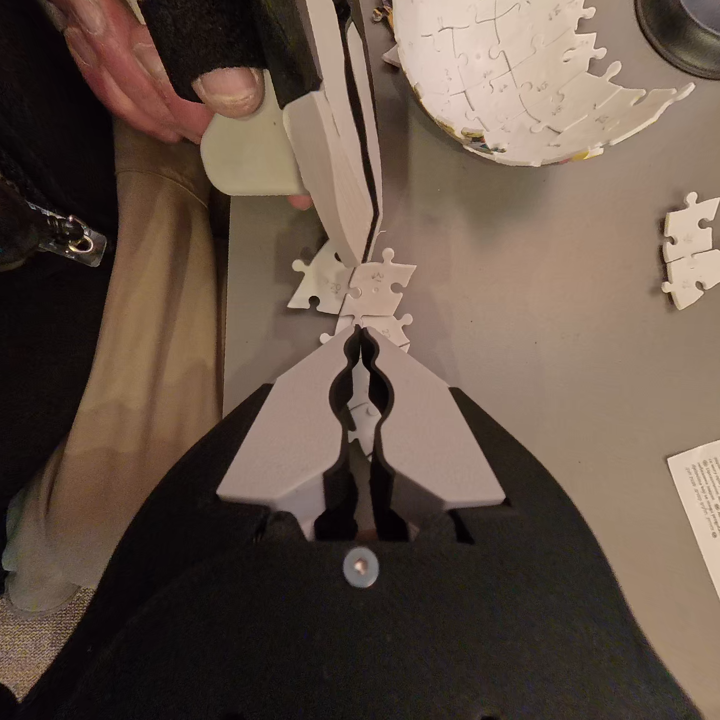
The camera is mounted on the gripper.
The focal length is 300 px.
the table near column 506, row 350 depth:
15.7cm
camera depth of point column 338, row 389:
10.0cm
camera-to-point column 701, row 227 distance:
16.6cm
